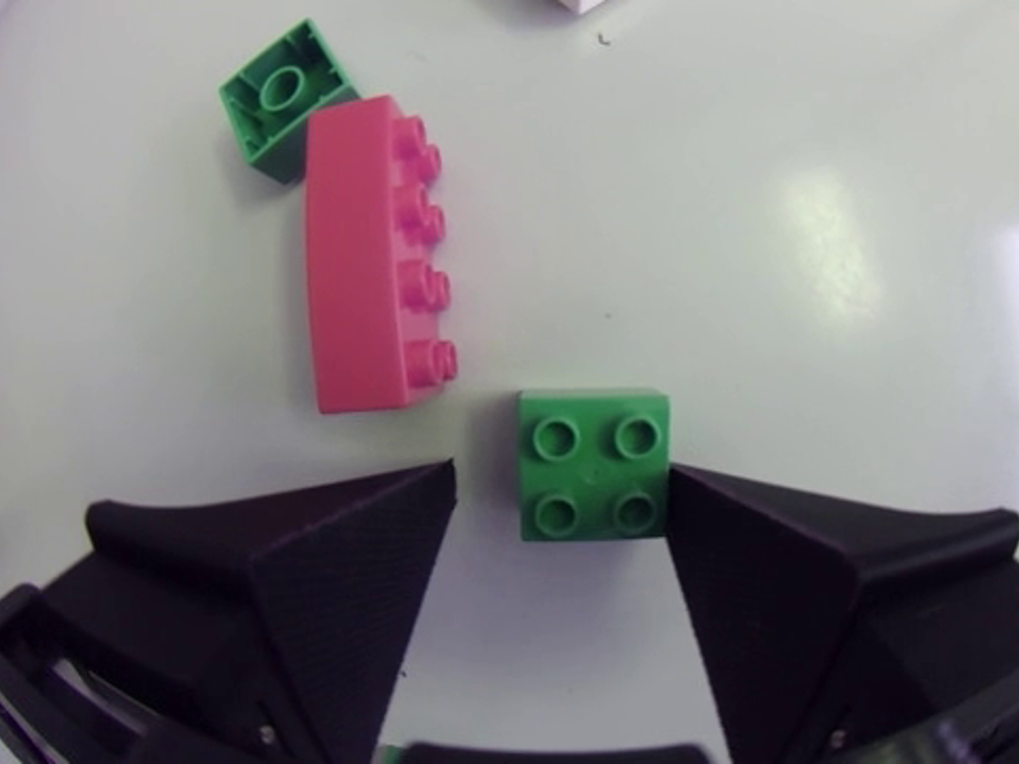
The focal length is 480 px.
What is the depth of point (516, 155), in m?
0.115
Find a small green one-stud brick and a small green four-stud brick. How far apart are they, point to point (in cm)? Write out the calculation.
Small green one-stud brick: pixel (287, 96), depth ~ 10.2 cm
Small green four-stud brick: pixel (595, 461), depth ~ 10.6 cm
Gap across the image ~ 12.2 cm
Depth gap = 10.6 - 10.2 = 0.4 cm
Straight-line distance = sqrt(gap across the image**2 + depth gap**2) = sqrt(12.2**2 + 0.4**2) = 12.2 cm
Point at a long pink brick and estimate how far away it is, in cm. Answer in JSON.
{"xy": [366, 259], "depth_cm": 8.4}
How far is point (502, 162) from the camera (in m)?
0.115
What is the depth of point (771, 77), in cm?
11.4
